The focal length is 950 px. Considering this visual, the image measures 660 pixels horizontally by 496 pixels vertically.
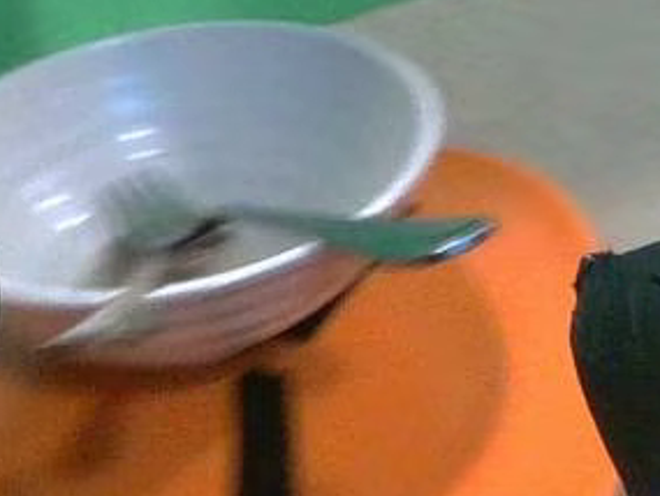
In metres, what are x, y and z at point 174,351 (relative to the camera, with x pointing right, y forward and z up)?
(-0.038, 0.230, -0.025)

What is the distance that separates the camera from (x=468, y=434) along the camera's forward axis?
0.250 m

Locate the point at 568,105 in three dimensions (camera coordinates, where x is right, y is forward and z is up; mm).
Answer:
(105, 432, 64)

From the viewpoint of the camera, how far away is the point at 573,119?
0.421 m

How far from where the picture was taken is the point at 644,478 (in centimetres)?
9.4

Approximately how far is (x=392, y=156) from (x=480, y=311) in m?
0.053

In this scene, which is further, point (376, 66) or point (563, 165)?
point (563, 165)

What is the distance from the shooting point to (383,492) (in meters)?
0.236

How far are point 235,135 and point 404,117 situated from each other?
7.0 centimetres

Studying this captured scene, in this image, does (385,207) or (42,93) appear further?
(42,93)

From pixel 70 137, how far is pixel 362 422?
14.4cm

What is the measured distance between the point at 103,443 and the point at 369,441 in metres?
0.070

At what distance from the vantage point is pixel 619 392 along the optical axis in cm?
9.7

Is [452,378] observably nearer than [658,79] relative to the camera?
Yes

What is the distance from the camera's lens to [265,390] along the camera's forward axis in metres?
0.262

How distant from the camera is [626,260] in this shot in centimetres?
9.6

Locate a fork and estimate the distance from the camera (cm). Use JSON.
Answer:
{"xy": [318, 228], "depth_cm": 22.5}

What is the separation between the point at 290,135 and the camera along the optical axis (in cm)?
31.6
